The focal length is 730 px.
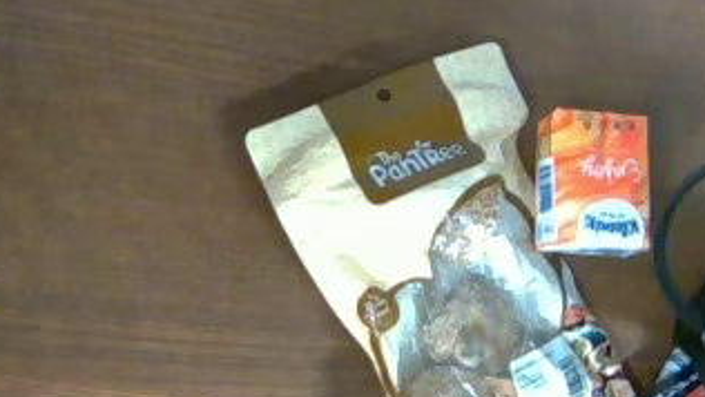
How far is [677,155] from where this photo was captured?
444 millimetres

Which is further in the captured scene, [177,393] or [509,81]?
[509,81]

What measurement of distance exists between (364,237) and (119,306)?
13.7 cm

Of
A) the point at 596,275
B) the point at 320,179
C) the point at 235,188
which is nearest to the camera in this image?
the point at 320,179

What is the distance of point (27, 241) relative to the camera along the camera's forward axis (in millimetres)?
373

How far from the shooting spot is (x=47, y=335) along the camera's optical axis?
0.369 metres

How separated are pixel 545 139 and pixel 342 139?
105mm

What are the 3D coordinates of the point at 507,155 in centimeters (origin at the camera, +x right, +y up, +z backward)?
(8.0, 2.3, -39.9)

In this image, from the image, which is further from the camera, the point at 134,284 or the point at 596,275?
the point at 596,275

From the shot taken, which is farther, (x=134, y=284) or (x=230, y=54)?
(x=230, y=54)

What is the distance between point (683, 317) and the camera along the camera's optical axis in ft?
1.385

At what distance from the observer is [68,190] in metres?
0.381

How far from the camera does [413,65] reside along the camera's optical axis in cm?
40.0

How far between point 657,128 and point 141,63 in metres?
0.297

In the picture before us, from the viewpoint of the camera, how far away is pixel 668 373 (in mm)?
415

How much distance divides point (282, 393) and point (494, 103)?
0.194 meters

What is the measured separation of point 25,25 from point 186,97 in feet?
0.324

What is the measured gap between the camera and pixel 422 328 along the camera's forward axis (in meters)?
0.374

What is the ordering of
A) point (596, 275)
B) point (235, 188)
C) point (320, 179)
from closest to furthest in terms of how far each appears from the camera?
point (320, 179), point (235, 188), point (596, 275)

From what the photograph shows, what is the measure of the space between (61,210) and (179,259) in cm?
7.0

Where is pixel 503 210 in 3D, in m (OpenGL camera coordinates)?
(0.076, -0.007, -0.386)

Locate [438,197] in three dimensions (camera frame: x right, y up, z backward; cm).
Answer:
(4.2, 0.0, -37.6)

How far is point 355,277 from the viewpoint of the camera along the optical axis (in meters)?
0.368
